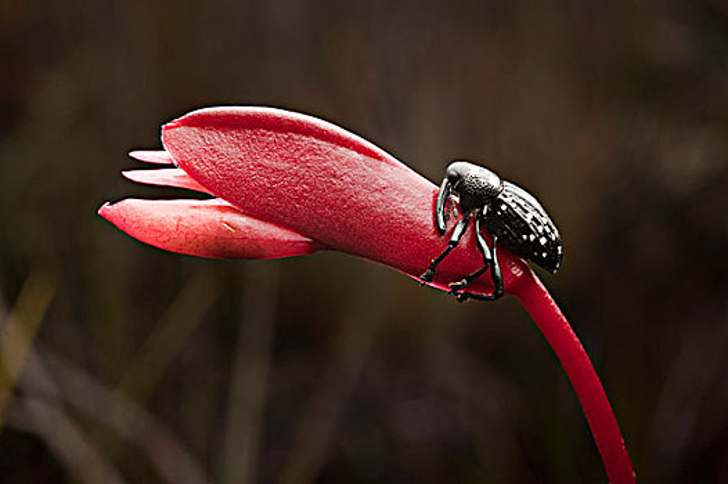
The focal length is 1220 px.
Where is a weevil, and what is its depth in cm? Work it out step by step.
Pixel: (496, 221)
Endpoints: (442, 183), (554, 273)
Size in the image = sqrt((554 - 442)**2 + (273 - 183)**2) = 144 px
True size ~ 1.6 cm
Depth = focal length * true size / size in the image = 1220 * 1.6 / 144 = 13.6 cm
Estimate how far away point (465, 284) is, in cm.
13.1
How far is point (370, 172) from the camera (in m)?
0.13
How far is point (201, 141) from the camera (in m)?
0.13
